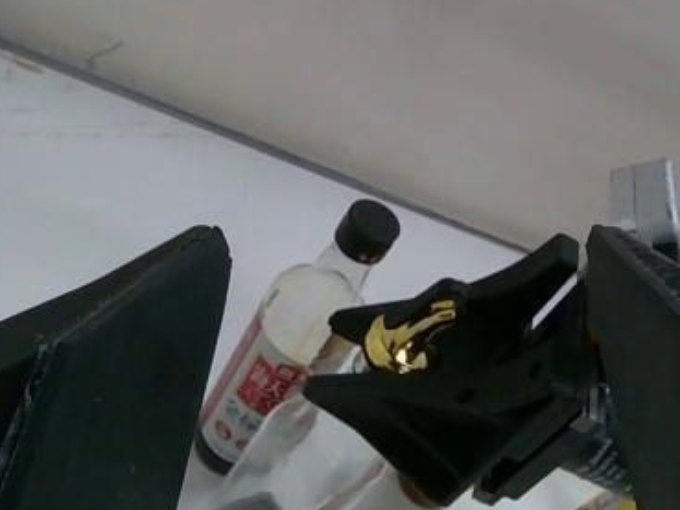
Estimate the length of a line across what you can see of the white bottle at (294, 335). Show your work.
Real size ≈ 4.8 cm
Opposite edges: (256, 314), (325, 352)
Size in the image = √((325 - 256)² + (352 - 314)²) = 79 px
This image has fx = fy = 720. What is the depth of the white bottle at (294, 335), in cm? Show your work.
Depth = focal length · real size / size in the image = 720 · 4.8 / 79 = 43.7 cm
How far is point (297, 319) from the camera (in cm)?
41.8
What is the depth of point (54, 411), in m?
0.080
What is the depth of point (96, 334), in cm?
9.1
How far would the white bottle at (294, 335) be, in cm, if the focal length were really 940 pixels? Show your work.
Depth = focal length · real size / size in the image = 940 · 4.8 / 79 = 57.1 cm
